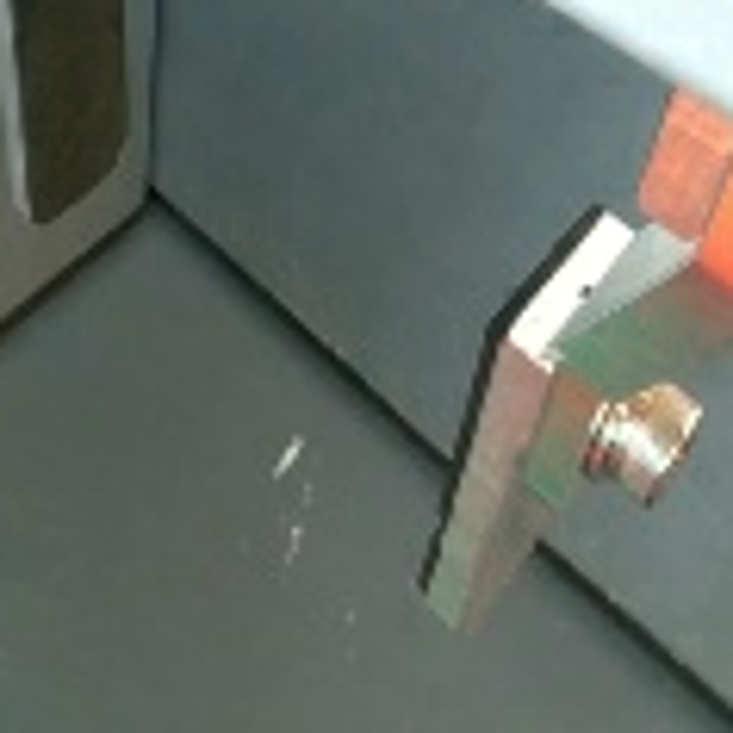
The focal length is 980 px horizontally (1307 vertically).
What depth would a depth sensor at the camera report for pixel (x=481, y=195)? 13.7 inches
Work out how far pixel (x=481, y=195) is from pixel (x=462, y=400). 2.2 inches
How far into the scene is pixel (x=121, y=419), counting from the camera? 14.8 inches
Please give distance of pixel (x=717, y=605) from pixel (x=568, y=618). 1.9 inches
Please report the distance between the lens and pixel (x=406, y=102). 14.1 inches
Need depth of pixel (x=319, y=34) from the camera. 15.0 inches
